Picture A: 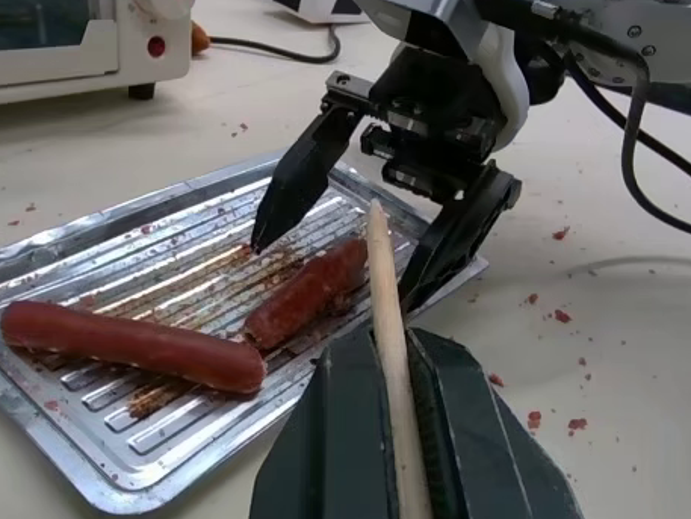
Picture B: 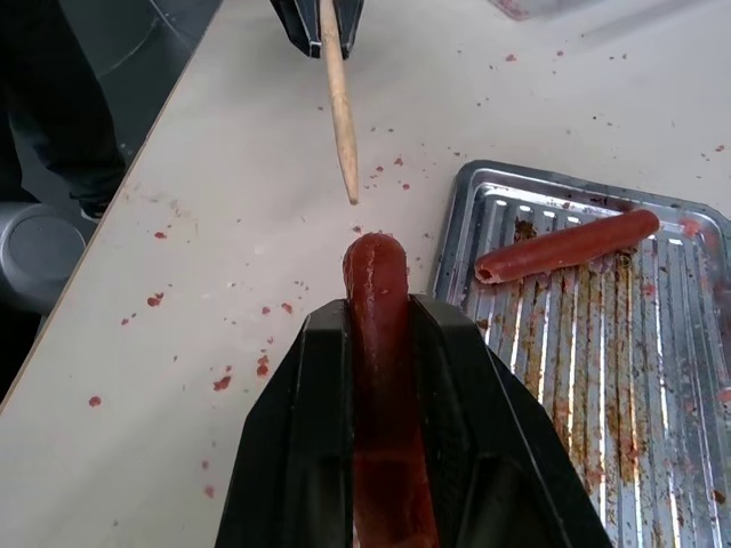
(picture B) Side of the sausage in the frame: right.
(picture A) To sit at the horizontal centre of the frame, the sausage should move right.
